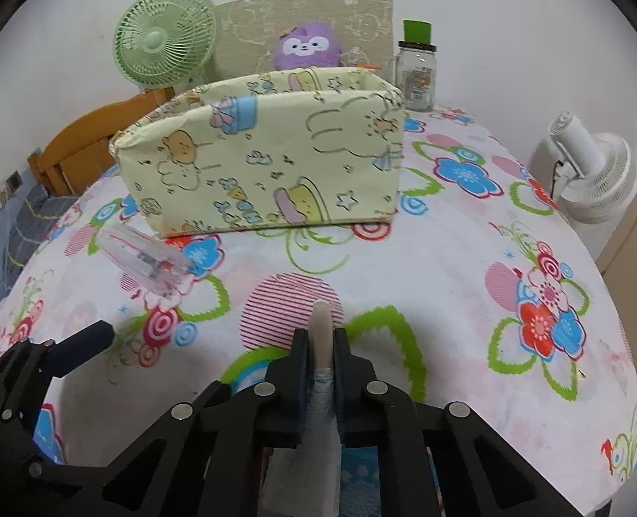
Query: Depth-wise, which is further back, the purple plush toy located at 307,47 or the yellow cartoon-print fabric box located at 269,165? Answer in JSON.
Result: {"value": "purple plush toy"}
Query: what's the real distance the rolled grey-and-tan sock located at 321,333 to the yellow cartoon-print fabric box located at 269,165
Report lengths in inches. Round it. Answer in JSON.
Result: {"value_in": 4}
Query: How far off is the purple plush toy located at 307,47 from the spot at 282,396 in inches? Round it. Answer in JSON.
Result: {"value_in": 22}
Query: Which of the rolled grey-and-tan sock located at 321,333 and the spot at 282,396 is at the greater distance from the camera? Answer in JSON.
Result: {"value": "rolled grey-and-tan sock located at 321,333"}
